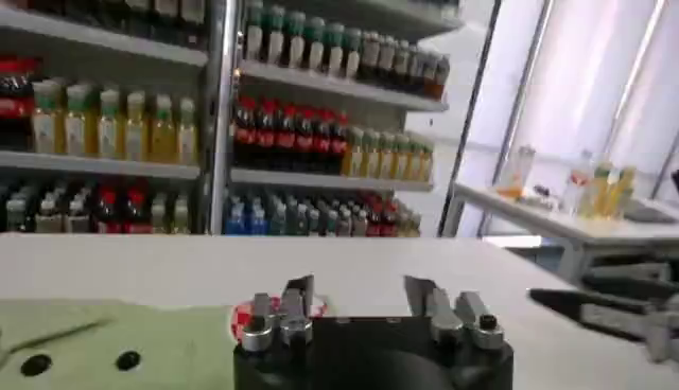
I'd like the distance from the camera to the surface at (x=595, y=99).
9.8 feet.
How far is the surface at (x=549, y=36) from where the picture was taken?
8.5 feet.
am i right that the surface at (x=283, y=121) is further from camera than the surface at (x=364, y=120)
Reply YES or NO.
NO.
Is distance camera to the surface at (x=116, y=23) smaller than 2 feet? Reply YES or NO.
NO.
